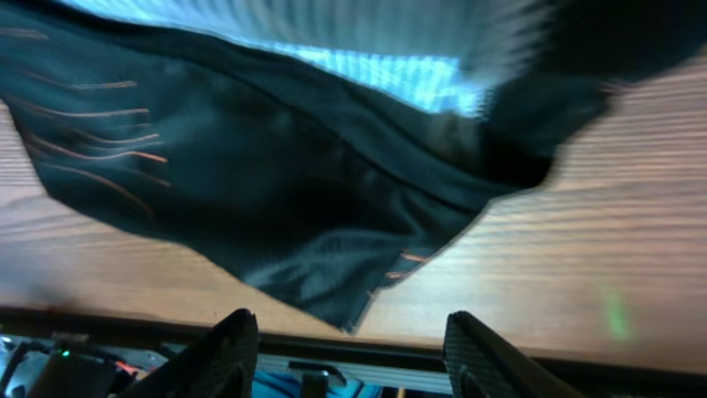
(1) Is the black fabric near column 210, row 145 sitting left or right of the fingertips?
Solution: left
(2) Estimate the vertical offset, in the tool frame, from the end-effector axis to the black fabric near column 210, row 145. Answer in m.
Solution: up 0.030
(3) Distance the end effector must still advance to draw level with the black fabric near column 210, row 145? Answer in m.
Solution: 0.069
